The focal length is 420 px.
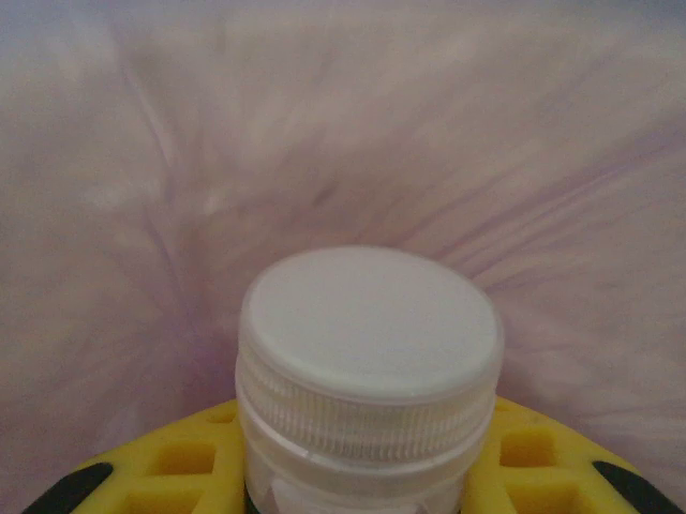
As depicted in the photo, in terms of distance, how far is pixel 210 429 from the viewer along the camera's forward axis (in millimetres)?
73

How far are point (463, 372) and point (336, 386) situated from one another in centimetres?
1.8

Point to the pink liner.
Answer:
(151,161)

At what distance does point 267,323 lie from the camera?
0.06 meters

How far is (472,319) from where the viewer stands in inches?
2.59

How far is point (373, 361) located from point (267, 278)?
2.5 centimetres

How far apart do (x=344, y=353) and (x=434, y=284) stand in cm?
2.4

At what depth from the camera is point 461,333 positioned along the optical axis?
0.06 metres

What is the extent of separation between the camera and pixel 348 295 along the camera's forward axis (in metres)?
0.07

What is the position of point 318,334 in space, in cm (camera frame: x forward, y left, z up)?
(6.1, 0.4, -1.1)

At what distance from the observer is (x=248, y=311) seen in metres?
0.07

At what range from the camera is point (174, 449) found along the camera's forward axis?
0.223ft

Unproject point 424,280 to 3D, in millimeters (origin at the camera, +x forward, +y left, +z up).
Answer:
(74, -14, -4)

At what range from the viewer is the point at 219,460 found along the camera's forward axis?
6.3 centimetres

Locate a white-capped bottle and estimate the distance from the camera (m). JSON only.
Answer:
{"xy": [370, 322], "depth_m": 0.064}
